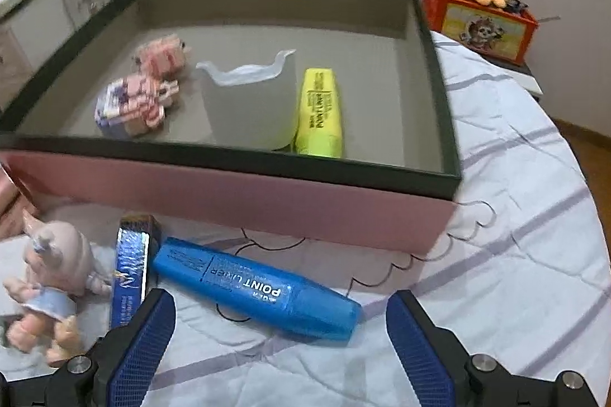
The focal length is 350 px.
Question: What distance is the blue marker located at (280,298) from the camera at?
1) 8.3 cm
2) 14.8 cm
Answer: 2

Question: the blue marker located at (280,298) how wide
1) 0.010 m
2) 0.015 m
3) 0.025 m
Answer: 3

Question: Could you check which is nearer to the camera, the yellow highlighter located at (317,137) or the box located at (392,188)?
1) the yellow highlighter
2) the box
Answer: 2

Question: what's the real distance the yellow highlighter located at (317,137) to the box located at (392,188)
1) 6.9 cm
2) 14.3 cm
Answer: 1

